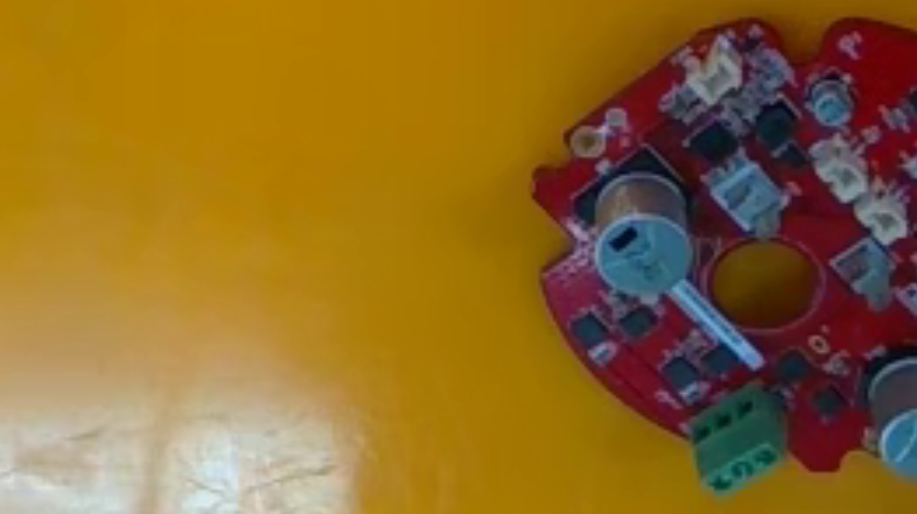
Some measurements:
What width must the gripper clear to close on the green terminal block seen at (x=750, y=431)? 0.7 inches
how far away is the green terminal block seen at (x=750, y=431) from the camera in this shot 9.9 inches
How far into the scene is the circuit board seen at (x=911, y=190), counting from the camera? 9.2 inches
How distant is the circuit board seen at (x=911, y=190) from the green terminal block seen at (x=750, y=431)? 2.1 inches
